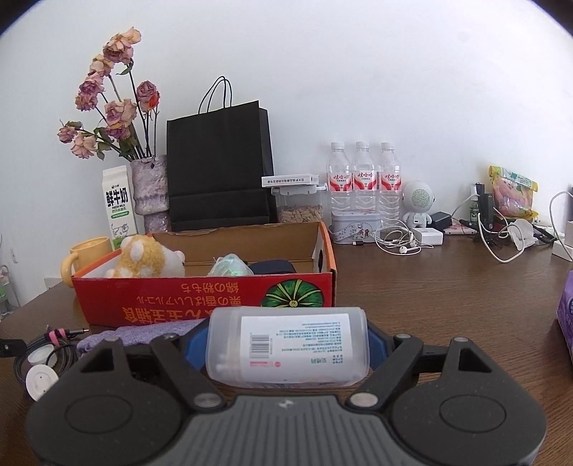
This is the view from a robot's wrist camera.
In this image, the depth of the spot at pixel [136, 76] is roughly 23.9 in.
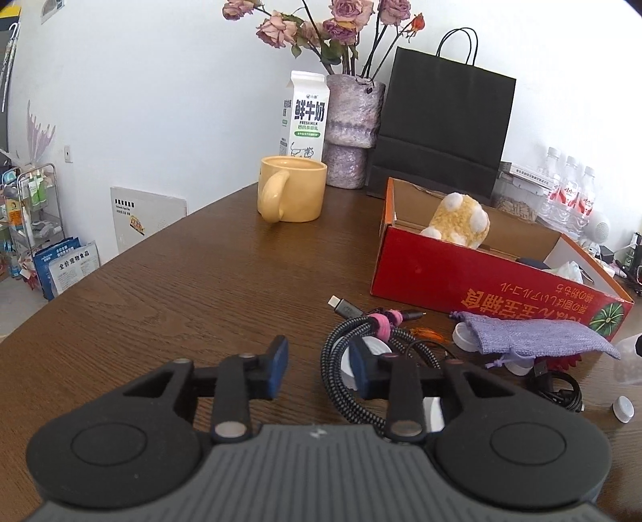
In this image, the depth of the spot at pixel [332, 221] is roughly 17.4 in.
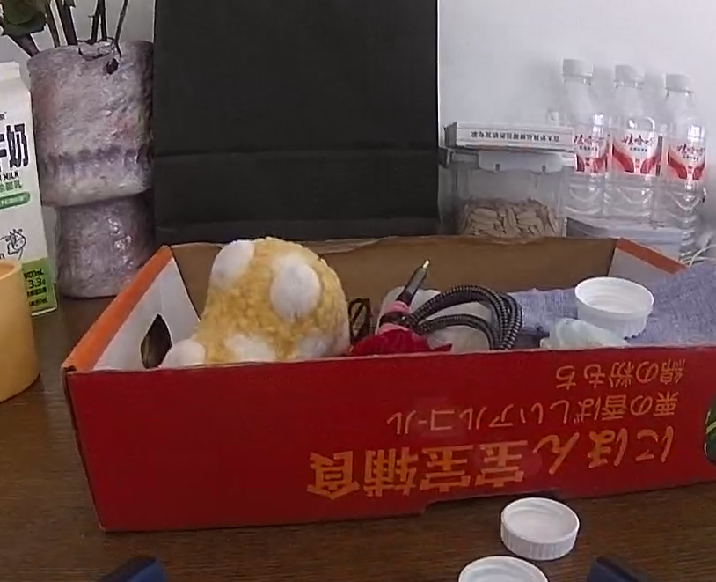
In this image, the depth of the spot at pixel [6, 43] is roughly 24.8 in.
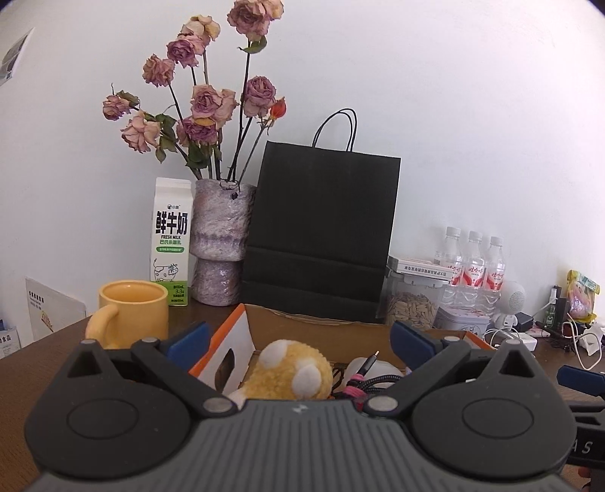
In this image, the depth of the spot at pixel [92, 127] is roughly 25.0 in.
